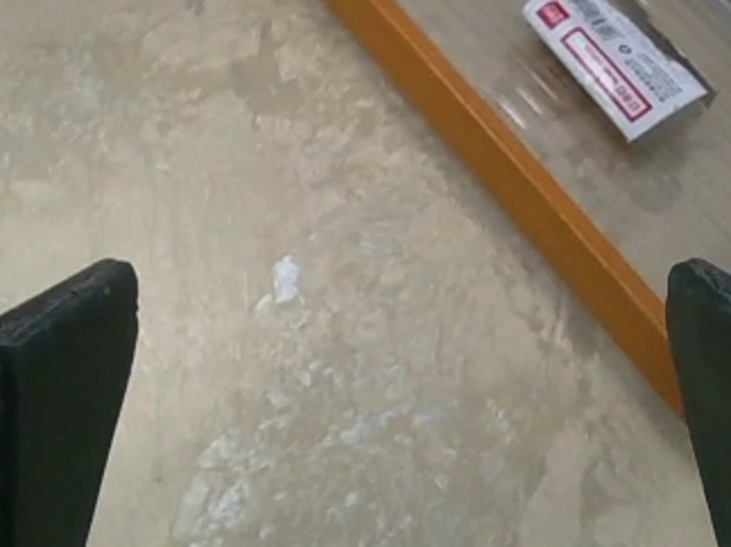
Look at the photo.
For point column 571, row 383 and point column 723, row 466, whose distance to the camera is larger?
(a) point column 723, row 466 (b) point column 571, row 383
(b) point column 571, row 383

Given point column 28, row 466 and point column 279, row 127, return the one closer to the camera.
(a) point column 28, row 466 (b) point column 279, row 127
(a) point column 28, row 466

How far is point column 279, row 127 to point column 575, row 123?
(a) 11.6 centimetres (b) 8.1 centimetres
(a) 11.6 centimetres

